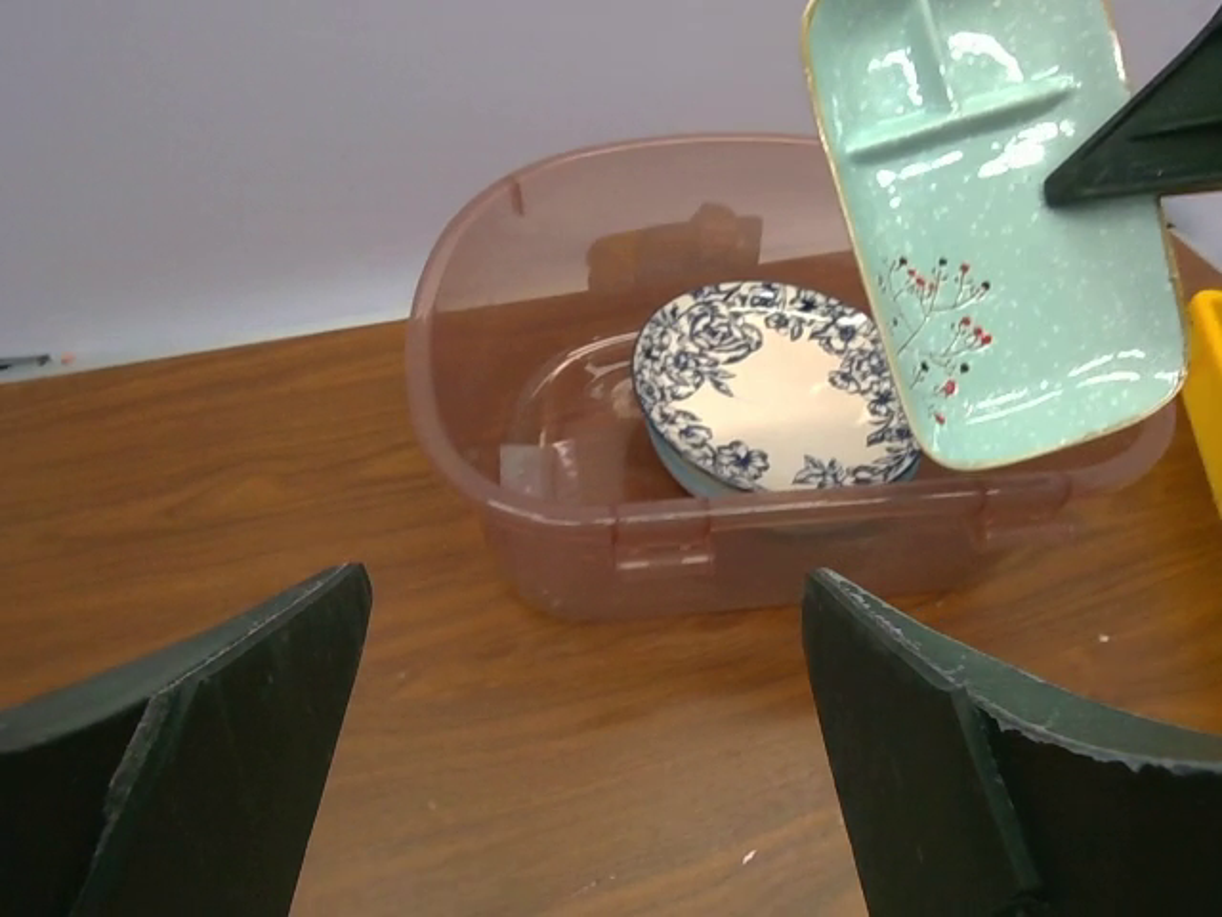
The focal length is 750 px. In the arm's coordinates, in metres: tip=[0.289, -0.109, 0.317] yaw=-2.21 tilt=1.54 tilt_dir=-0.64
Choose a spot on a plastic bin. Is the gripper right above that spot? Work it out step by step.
Plastic bin: at (541, 285)
Where the gripper would land: (598, 888)
Offset right in the image ~ -0.047 m
Offset up in the image ~ 0.386 m
Image right, in the arm's axes = (cos(yaw), sin(yaw)) = (cos(-2.21), sin(-2.21)) = (-0.597, -0.803)
Image up, in the arm's axes = (-sin(yaw), cos(yaw)) = (0.803, -0.597)
Move = offset right * image right + offset up * image up = -0.047 * (-0.597, -0.803) + 0.386 * (0.803, -0.597) = (0.338, -0.193) m
Goal = tip + move = (0.289, -0.109) + (0.338, -0.193) = (0.627, -0.302) m
Length of the move = sqrt(0.338**2 + (-0.193)**2) = 0.389 m
Lined up (within 0.02 m)? 0.389 >= 0.02, so no
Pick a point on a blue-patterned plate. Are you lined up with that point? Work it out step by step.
Blue-patterned plate: at (760, 381)
Where the gripper would land: (598, 888)
Offset right in the image ~ 0.117 m
Offset up in the image ~ 0.321 m
Image right, in the arm's axes = (cos(yaw), sin(yaw)) = (cos(-2.21), sin(-2.21)) = (-0.597, -0.803)
Image up, in the arm's axes = (-sin(yaw), cos(yaw)) = (0.803, -0.597)
Move = offset right * image right + offset up * image up = 0.117 * (-0.597, -0.803) + 0.321 * (0.803, -0.597) = (0.188, -0.286) m
Goal = tip + move = (0.289, -0.109) + (0.188, -0.286) = (0.477, -0.395) m
Length of the move = sqrt(0.188**2 + (-0.286)**2) = 0.342 m
Lined up (within 0.02 m)? 0.342 >= 0.02, so no
